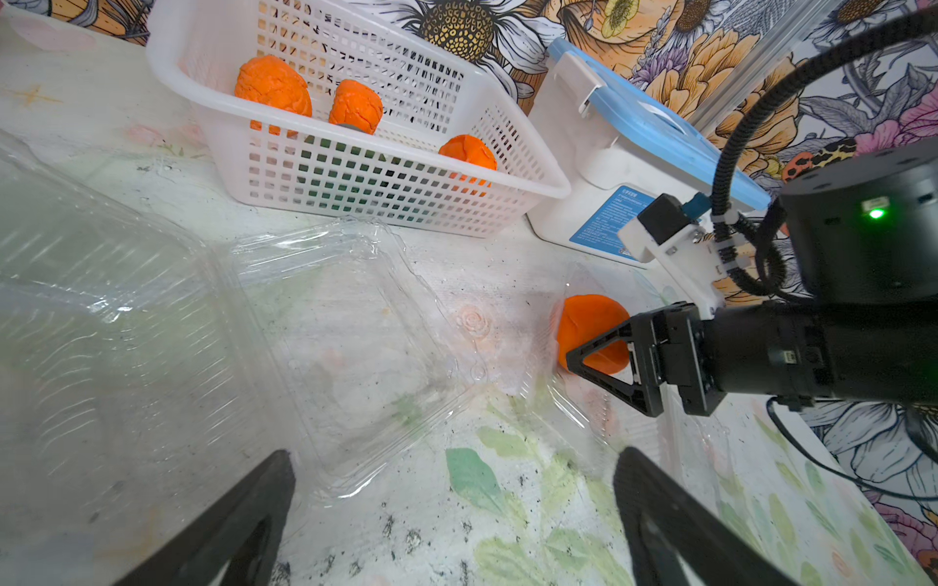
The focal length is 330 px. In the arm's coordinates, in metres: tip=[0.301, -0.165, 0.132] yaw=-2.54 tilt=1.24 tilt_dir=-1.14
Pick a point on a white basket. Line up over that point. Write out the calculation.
White basket: at (310, 165)
Going straight down, the gripper lands at: (356, 532)
Gap right in the picture ≈ -0.089 m
Gap up in the picture ≈ 0.206 m
Picture right, in the arm's axes = (cos(yaw), sin(yaw)) = (cos(-2.54), sin(-2.54)) = (-0.824, -0.566)
Picture up, in the arm's axes = (-sin(yaw), cos(yaw)) = (0.566, -0.824)
Move = gap right · picture right + gap up · picture up = -0.089 · (-0.824, -0.566) + 0.206 · (0.566, -0.824) = (0.190, -0.119) m
Target = tip + move = (0.301, -0.165) + (0.190, -0.119) = (0.491, -0.284) m
Length of the move = √(0.190² + (-0.119)²) = 0.224 m
Lined up before moving (within 0.02 m)? 0.224 ≥ 0.02, so no
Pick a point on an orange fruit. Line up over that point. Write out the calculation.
Orange fruit: at (356, 104)
Going straight down, the gripper lands at: (356, 532)
Gap right in the picture ≈ -0.078 m
Gap up in the picture ≈ 0.328 m
Picture right, in the arm's axes = (cos(yaw), sin(yaw)) = (cos(-2.54), sin(-2.54)) = (-0.824, -0.566)
Picture up, in the arm's axes = (-sin(yaw), cos(yaw)) = (0.566, -0.824)
Move = gap right · picture right + gap up · picture up = -0.078 · (-0.824, -0.566) + 0.328 · (0.566, -0.824) = (0.250, -0.226) m
Target = tip + move = (0.301, -0.165) + (0.250, -0.226) = (0.551, -0.391) m
Length of the move = √(0.250² + (-0.226)²) = 0.337 m
Lined up before moving (within 0.02 m)? 0.337 ≥ 0.02, so no
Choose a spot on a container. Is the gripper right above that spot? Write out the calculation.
Container: at (630, 153)
Going straight down, the gripper lands at: (356, 532)
Gap right in the picture ≈ 0.206 m
Gap up in the picture ≈ 0.316 m
Picture right, in the arm's axes = (cos(yaw), sin(yaw)) = (cos(-2.54), sin(-2.54)) = (-0.824, -0.566)
Picture up, in the arm's axes = (-sin(yaw), cos(yaw)) = (0.566, -0.824)
Move = gap right · picture right + gap up · picture up = 0.206 · (-0.824, -0.566) + 0.316 · (0.566, -0.824) = (0.009, -0.377) m
Target = tip + move = (0.301, -0.165) + (0.009, -0.377) = (0.310, -0.542) m
Length of the move = √(0.009² + (-0.377)²) = 0.377 m
Lined up (within 0.02 m)? 0.377 ≥ 0.02, so no
